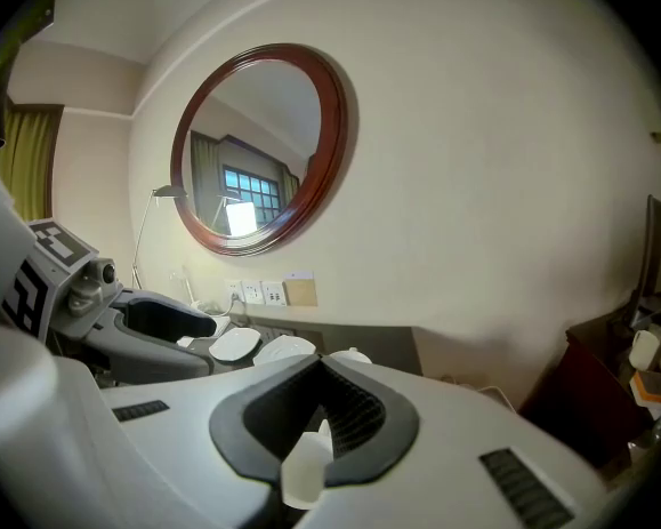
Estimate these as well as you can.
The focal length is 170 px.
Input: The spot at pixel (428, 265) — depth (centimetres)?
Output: about 42.0 centimetres
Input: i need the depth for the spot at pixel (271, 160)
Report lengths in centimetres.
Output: about 44.7 centimetres
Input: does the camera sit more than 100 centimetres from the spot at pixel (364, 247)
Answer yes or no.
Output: no
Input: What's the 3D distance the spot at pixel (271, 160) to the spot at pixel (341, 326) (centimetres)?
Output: about 54.6 centimetres
